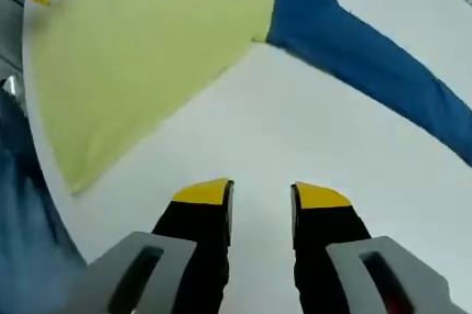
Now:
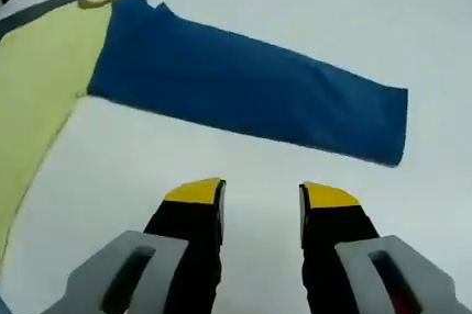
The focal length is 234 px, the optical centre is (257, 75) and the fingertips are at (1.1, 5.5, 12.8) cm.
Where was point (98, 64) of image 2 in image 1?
[274, 19]
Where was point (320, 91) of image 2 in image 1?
[437, 98]
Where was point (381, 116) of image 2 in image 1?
[469, 130]
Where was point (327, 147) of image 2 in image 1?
[438, 137]
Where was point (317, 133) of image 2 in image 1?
[434, 125]
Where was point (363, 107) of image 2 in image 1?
[459, 119]
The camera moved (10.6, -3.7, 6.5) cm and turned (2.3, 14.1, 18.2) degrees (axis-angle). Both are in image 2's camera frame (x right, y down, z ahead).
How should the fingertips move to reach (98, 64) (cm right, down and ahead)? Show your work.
Same point in image 1: (274, 19)
Lens distortion: too large to triangulate
Depth ≈ 21.4 cm
Right of the camera ≈ -17.5 cm
Down from the camera ≈ -1.3 cm
Offset = (right, down, depth) - fingertips = (-17.5, -1.3, 21.4) - (1.1, 5.5, 12.8) = (-18.6, -6.8, 8.6) cm
Would closing now pinch that exact spot? no
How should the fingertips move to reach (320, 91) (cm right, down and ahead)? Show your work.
Same point in image 1: (437, 98)
Lens distortion: too large to triangulate
Depth ≈ 20.7 cm
Right of the camera = (x - centre x) × depth / focal length = (320 - 257) × 20.7 / 234 = 5.6 cm
Down from the camera = (y - centre y) × depth / focal length = (91 - 75) × 20.7 / 234 = 1.4 cm
Offset = (right, down, depth) - fingertips = (5.6, 1.4, 20.7) - (1.1, 5.5, 12.8) = (4.5, -4.1, 7.9) cm
Would closing now pinch that exact spot? no
